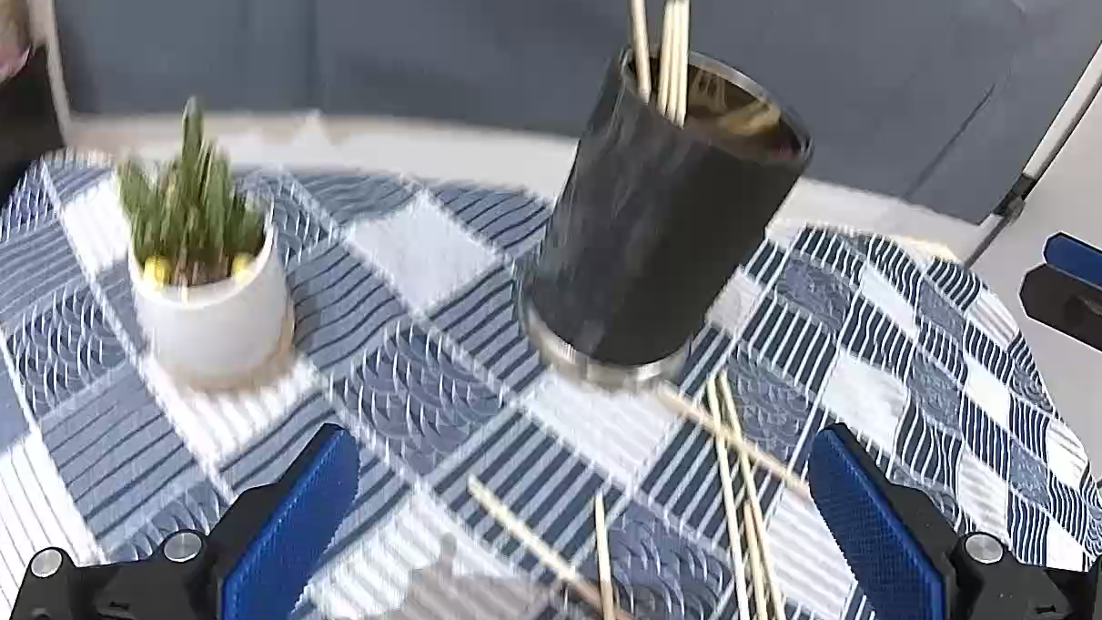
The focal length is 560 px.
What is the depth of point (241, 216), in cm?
20.9
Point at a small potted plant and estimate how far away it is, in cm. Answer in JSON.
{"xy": [210, 293], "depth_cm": 19.2}
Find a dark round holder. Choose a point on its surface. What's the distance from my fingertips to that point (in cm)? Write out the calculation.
Where the fingertips would meet: pixel (578, 418), depth ≈ 13.1 cm
Dark round holder: pixel (665, 208), depth ≈ 24.2 cm
Forward = object depth - fingertip depth = 24.2 - 13.1 = 11.1 cm
Right of the fingertips ≈ 3.8 cm
Down from the fingertips ≈ -6.3 cm
Total distance = √(forward² + right² + down²) = √(11.1² + 3.8² + (-6.3)²) = 13.3 cm
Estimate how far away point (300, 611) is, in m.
0.181
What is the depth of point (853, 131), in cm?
54.3
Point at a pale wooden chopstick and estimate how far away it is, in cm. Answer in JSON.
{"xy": [600, 515], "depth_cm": 26.1}
